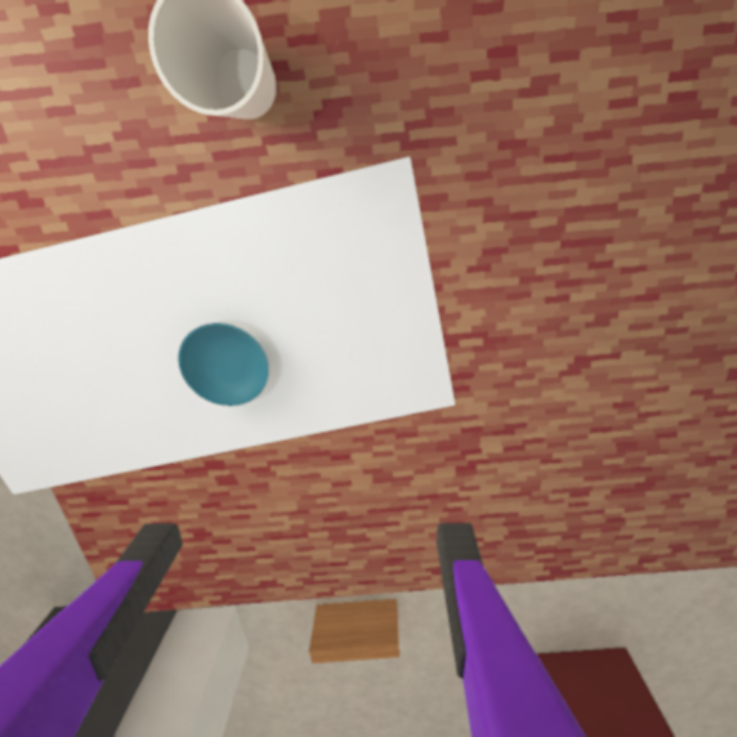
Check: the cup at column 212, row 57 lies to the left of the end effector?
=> yes
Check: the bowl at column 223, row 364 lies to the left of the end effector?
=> yes
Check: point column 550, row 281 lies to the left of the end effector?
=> no
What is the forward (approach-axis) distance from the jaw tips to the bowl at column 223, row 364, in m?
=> Looks like 0.367m.
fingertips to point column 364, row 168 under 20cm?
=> no
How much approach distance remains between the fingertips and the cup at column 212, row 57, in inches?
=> Around 14.1in forward.
